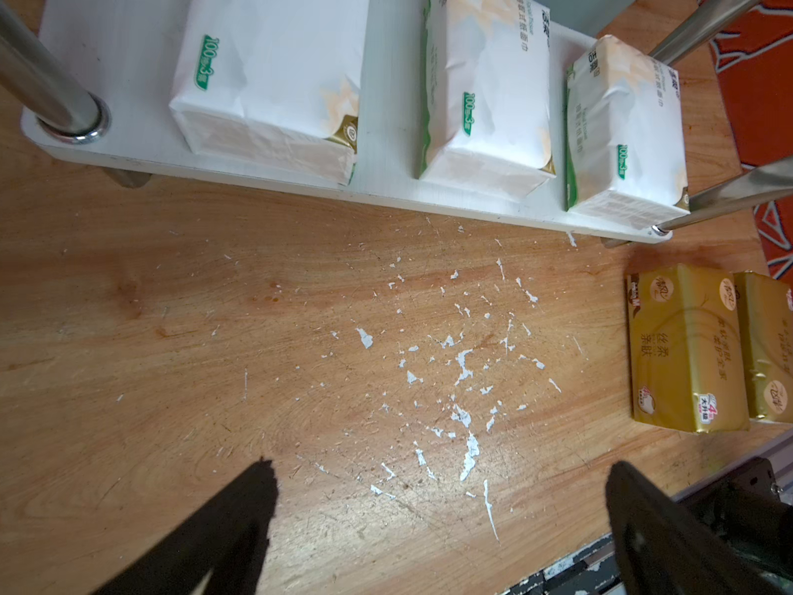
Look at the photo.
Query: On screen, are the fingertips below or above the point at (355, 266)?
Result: Below.
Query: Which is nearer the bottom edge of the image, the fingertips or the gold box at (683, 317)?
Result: The fingertips.
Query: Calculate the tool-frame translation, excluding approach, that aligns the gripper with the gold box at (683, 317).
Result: Right 25.0cm and down 8.7cm.
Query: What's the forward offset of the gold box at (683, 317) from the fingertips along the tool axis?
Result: About 22.4cm.
